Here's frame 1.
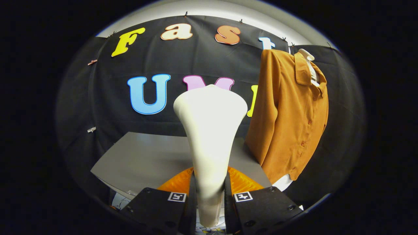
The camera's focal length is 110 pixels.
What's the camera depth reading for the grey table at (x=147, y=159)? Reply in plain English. 25.4 cm from the camera.
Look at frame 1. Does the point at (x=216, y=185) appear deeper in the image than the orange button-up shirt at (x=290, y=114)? Nope.
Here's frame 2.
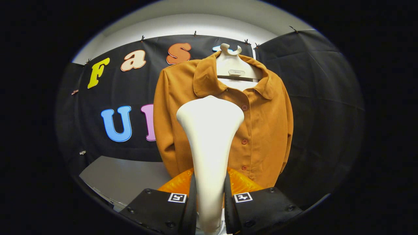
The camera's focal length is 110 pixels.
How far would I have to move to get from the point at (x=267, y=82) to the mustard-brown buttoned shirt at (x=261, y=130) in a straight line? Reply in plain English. approx 15.9 cm
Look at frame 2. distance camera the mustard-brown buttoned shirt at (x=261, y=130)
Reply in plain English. I'd say 27.3 cm.
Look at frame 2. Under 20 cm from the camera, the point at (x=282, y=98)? Nope.
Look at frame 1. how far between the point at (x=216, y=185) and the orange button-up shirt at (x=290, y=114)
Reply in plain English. About 28.1 cm.
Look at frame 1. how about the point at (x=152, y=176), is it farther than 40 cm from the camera Nope.
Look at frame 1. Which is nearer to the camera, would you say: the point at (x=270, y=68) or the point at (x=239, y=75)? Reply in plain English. the point at (x=270, y=68)
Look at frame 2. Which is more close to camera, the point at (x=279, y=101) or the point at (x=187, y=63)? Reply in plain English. The point at (x=187, y=63) is the nearer one.
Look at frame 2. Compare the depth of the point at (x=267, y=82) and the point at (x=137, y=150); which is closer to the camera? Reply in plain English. Going with the point at (x=267, y=82).
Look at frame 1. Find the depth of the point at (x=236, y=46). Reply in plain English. I'd say 62.1 cm.
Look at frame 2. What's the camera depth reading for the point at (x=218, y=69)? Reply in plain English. 25.0 cm or so.
